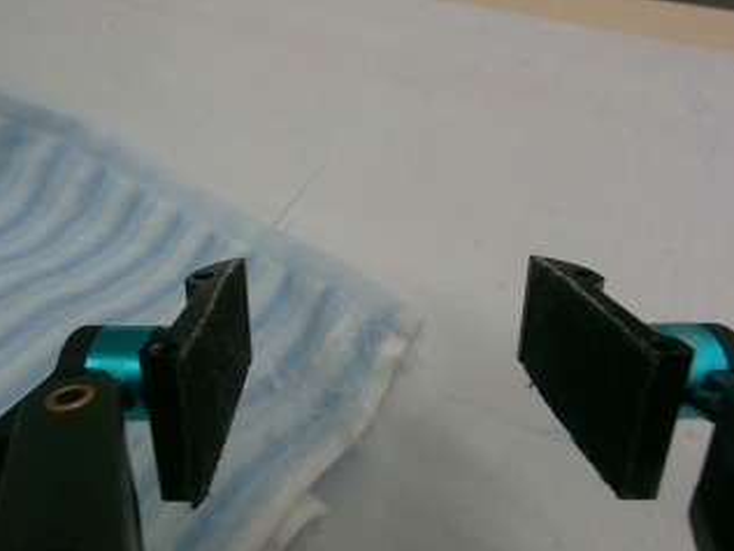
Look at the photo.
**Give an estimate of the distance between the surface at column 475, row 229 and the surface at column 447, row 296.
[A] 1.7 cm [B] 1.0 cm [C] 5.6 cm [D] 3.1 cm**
[D] 3.1 cm

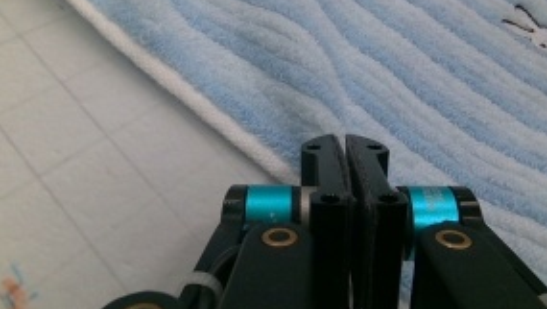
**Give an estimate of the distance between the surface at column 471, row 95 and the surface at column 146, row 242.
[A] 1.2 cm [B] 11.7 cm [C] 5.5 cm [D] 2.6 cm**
[B] 11.7 cm

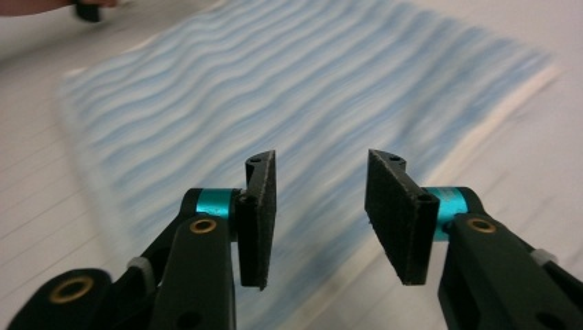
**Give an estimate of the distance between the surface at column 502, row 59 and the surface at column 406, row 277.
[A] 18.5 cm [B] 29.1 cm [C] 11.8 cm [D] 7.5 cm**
[A] 18.5 cm

